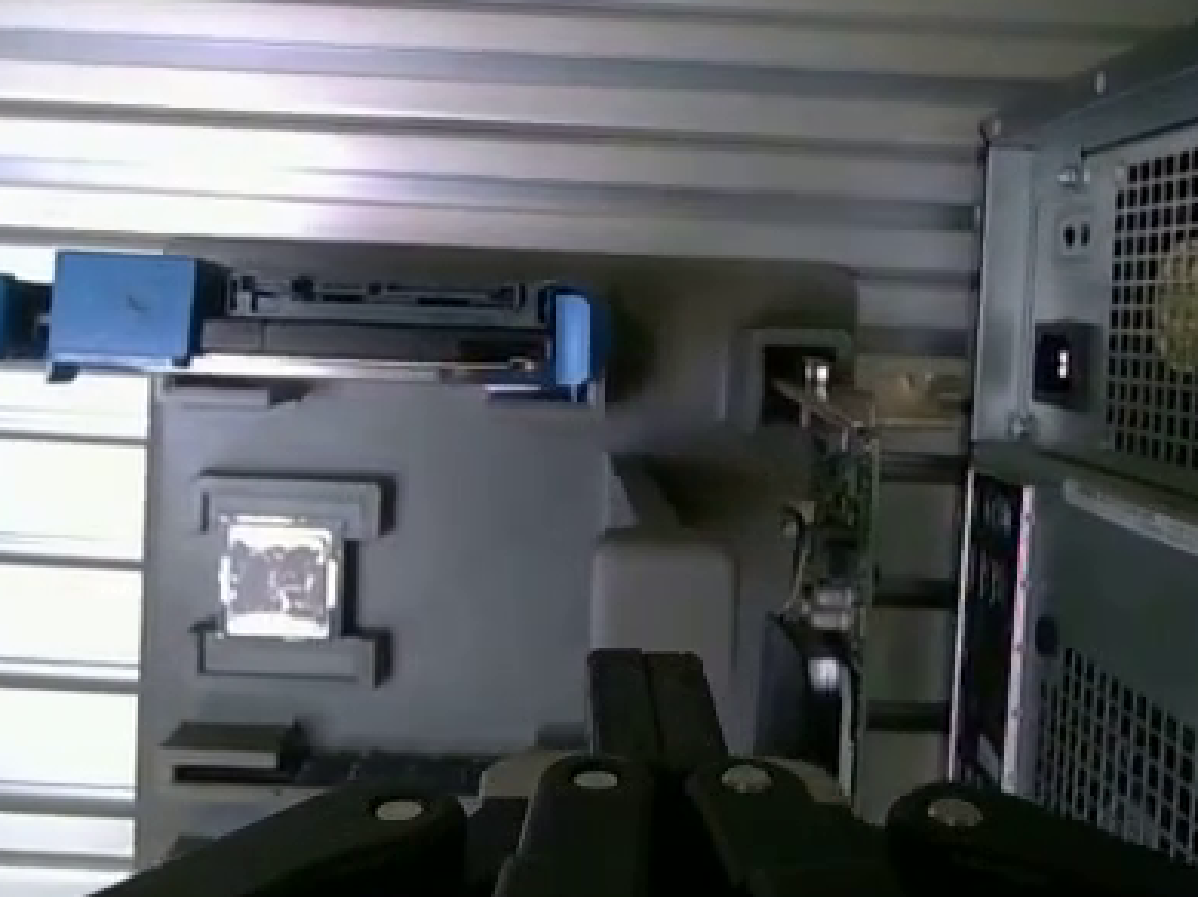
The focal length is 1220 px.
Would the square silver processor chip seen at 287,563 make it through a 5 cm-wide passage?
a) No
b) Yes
b)

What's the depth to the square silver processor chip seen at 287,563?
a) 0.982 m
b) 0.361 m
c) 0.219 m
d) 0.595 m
b)

